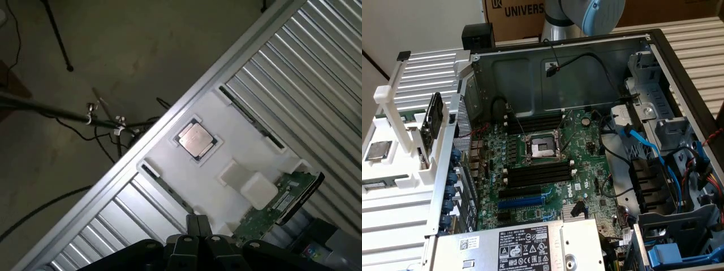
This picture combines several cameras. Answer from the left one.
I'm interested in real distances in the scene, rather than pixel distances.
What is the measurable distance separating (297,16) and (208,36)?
953 mm

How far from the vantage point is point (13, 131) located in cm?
124.1

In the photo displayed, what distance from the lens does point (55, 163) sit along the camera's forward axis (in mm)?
1224

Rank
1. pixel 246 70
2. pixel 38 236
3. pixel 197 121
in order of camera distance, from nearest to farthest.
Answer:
pixel 197 121
pixel 246 70
pixel 38 236

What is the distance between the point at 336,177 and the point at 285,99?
0.15 m

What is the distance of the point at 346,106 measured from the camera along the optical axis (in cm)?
36.8

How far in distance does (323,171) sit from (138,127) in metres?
0.82

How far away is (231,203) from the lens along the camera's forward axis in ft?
1.16

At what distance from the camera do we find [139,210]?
0.36 meters

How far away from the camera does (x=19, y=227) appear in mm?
1209

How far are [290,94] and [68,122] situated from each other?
3.904ft

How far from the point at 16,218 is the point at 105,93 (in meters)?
0.84

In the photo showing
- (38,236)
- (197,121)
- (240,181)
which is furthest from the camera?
(38,236)

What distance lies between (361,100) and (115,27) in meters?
1.26

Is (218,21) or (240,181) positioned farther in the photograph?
(218,21)

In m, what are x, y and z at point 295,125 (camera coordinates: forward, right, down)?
(0.368, 0.191, -0.021)

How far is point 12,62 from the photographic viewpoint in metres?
1.25

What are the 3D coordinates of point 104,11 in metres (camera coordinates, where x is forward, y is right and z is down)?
(1.272, -0.443, -0.735)

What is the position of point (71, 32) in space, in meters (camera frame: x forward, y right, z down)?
(1.262, -0.624, -0.607)

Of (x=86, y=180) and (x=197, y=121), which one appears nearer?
(x=197, y=121)

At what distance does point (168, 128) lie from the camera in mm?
368

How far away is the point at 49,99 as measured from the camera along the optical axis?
124.0cm
